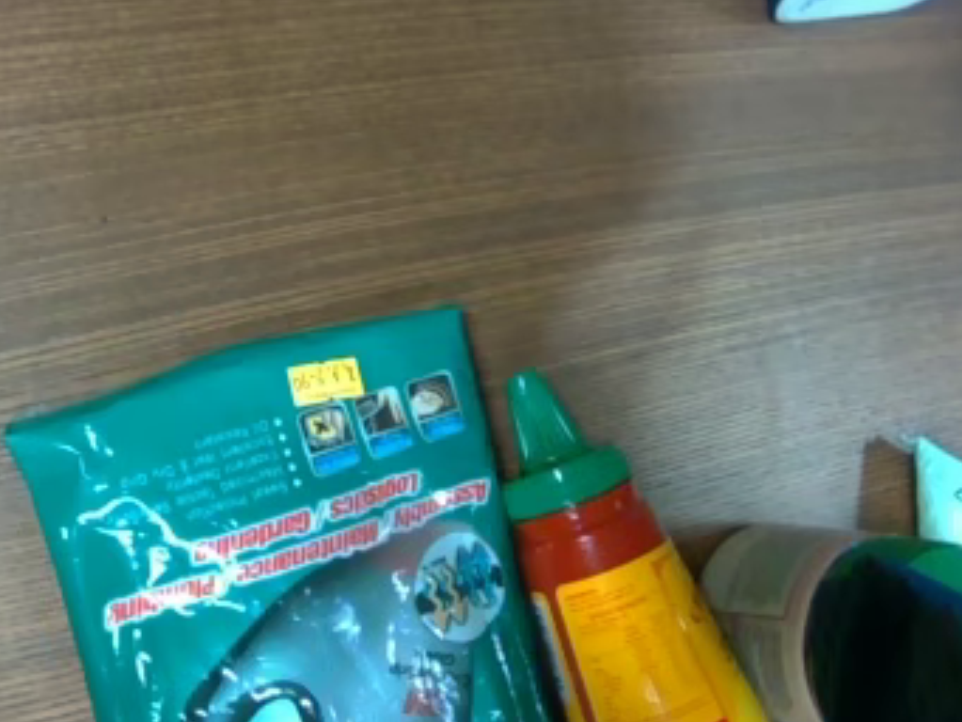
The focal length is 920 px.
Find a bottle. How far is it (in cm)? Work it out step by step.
Position in the image: (661, 703)
Edges: (545, 636), (681, 563)
Apparent size = √((681 - 545)² + (636 - 563)²) = 154 px
Physical size ≈ 4.6 cm
Depth = focal length · physical size / apparent size = 920 · 4.6 / 154 = 27.5 cm
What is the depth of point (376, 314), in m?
0.304
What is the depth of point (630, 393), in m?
0.325
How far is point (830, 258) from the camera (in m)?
0.361
